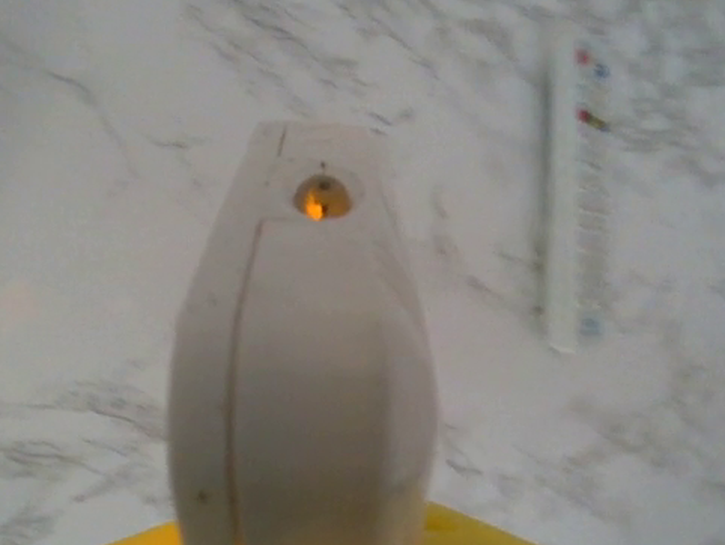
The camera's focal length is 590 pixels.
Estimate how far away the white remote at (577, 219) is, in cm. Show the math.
Actual size ~ 19.5 cm
Endpoints: (575, 350), (581, 32)
Size in the image = sqrt((581 - 575)**2 + (350 - 32)**2) = 318 px
Distance = focal length * actual size / size in the image = 590 * 19.5 / 318 = 36.2 cm
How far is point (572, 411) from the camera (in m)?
0.396
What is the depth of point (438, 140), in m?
0.313
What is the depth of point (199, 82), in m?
0.243
